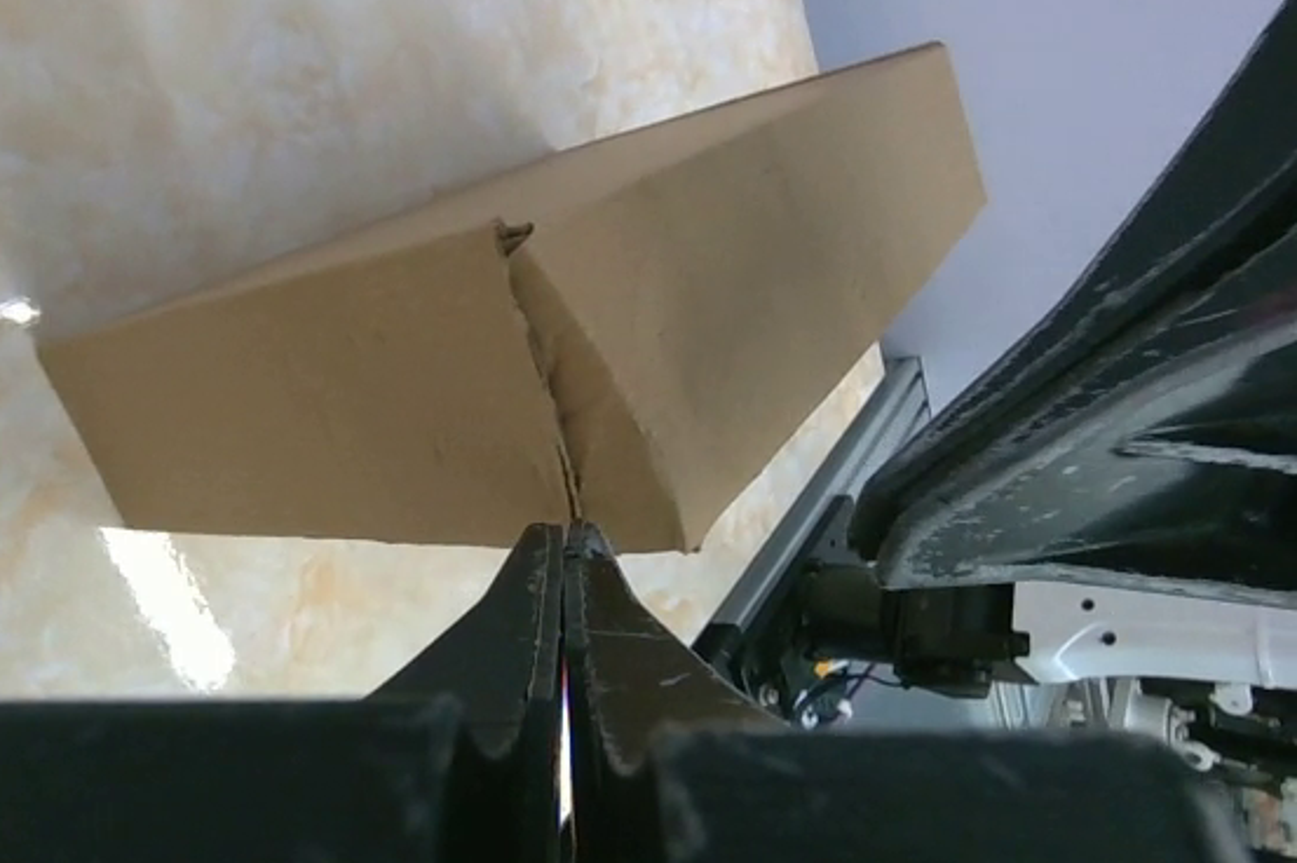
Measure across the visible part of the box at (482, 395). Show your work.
Physical size ≈ 25.7 cm
Edges: (118, 509), (951, 249)
Apparent size = √((951 − 118)² + (509 − 249)²) = 873 px
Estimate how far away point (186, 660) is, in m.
0.289
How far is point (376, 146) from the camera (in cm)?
35.5
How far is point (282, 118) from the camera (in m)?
0.322
